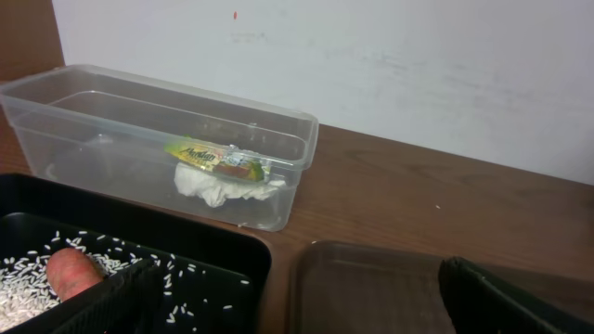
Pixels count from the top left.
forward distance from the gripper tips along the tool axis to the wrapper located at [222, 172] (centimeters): 19
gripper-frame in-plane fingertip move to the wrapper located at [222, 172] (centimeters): 7 left / 6 down
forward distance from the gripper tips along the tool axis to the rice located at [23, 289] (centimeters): 9
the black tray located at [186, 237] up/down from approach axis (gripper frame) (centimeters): 10 down
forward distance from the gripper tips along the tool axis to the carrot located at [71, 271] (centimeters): 9
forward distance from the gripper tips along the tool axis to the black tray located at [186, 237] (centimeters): 15
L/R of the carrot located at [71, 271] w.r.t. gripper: left
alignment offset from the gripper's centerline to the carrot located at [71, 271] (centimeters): 16 left / 9 down
